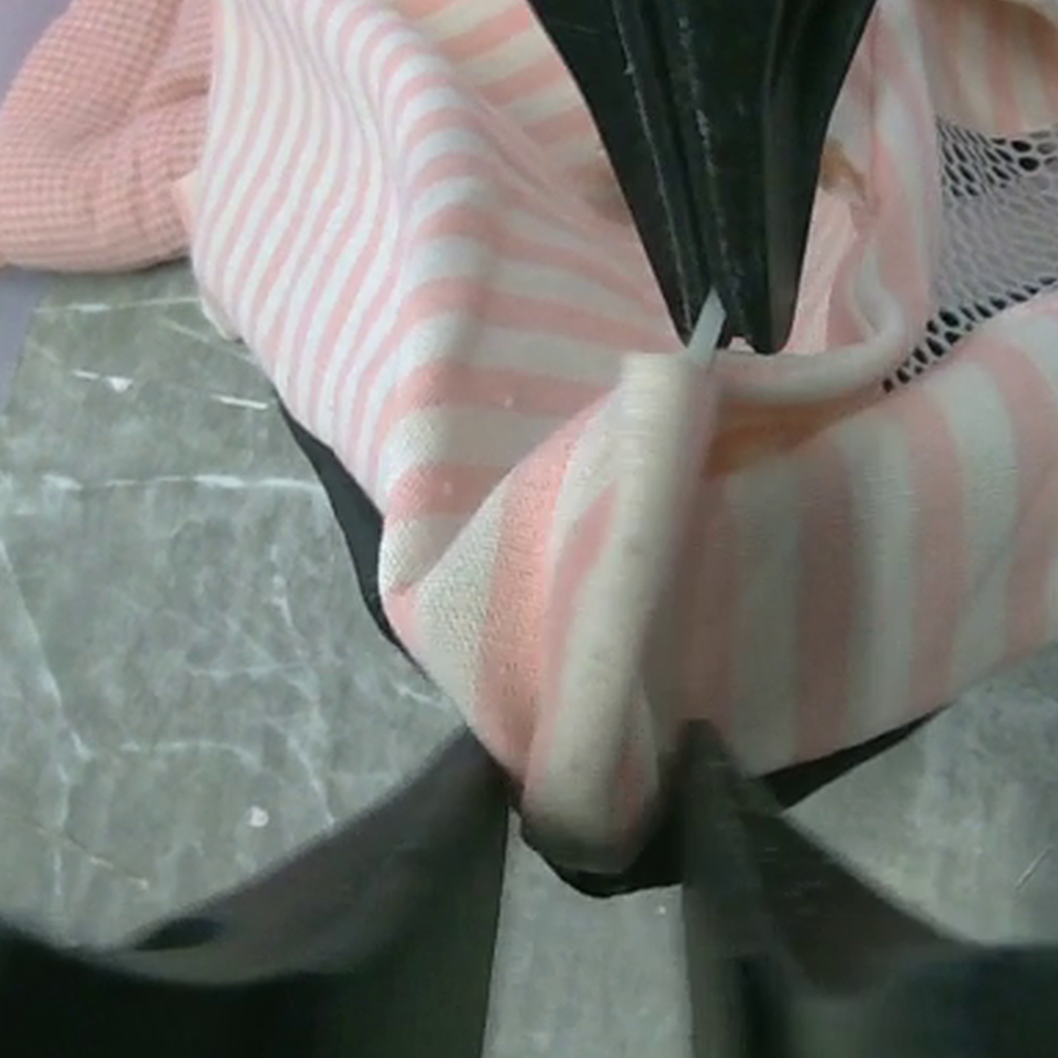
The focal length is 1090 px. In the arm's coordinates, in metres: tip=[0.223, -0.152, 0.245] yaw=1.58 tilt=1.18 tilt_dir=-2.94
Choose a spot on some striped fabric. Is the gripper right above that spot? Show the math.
Striped fabric: pixel (783, 551)
Where the gripper would land: (597, 743)
Offset right in the picture: about 0.027 m
Offset up in the picture: about 0.024 m
Picture right, in the arm's axes = (cos(yaw), sin(yaw)) = (cos(1.58), sin(1.58)) = (-0.009, 1.000)
Picture up, in the arm's axes = (-sin(yaw), cos(yaw)) = (-1.000, -0.009)
Move = offset right * picture right + offset up * picture up = 0.027 * (-0.009, 1.000) + 0.024 * (-1.000, -0.009) = (-0.024, 0.027) m
New position = tip + move = (0.223, -0.152) + (-0.024, 0.027) = (0.199, -0.125) m
Length of the move = sqrt((-0.024)^2 + 0.027^2) = 0.036 m
Lined up (within 0.02 m)? 0.036 >= 0.02, so no
